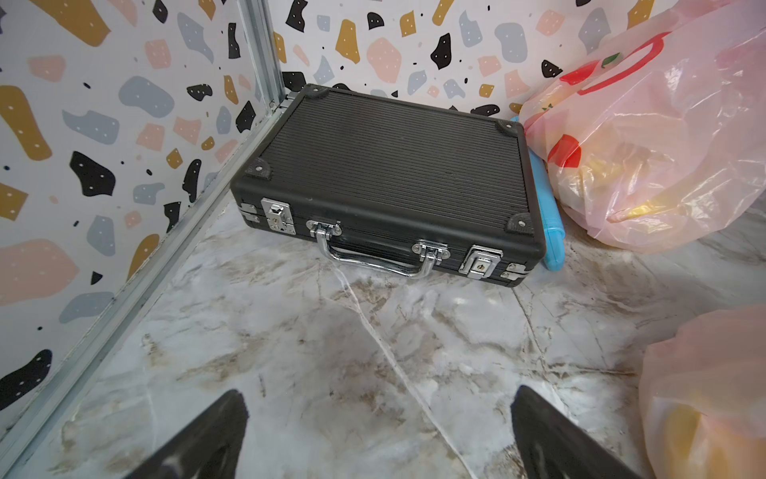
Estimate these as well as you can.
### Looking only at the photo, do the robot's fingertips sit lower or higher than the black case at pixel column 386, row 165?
lower

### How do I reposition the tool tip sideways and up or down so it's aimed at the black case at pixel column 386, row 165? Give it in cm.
right 0.8, up 3.6

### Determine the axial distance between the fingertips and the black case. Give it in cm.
21.5

